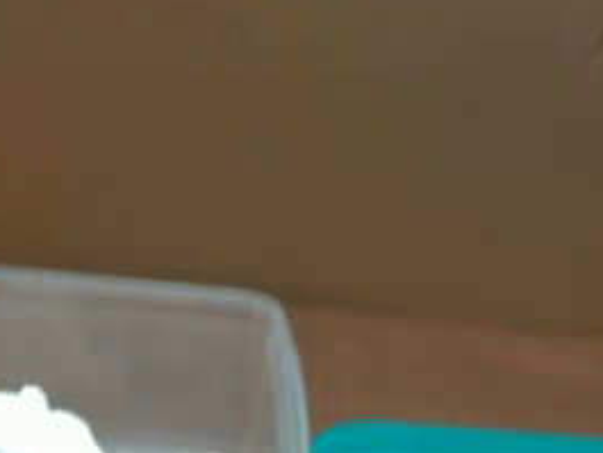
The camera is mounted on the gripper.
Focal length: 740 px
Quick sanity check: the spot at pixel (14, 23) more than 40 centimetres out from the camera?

yes

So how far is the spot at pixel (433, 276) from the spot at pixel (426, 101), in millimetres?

145 millimetres

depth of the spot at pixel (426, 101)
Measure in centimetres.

58.3 centimetres

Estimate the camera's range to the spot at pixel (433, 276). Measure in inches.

25.0 inches

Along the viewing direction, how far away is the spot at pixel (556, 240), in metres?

0.629 metres

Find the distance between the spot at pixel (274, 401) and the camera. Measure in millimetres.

322 millimetres

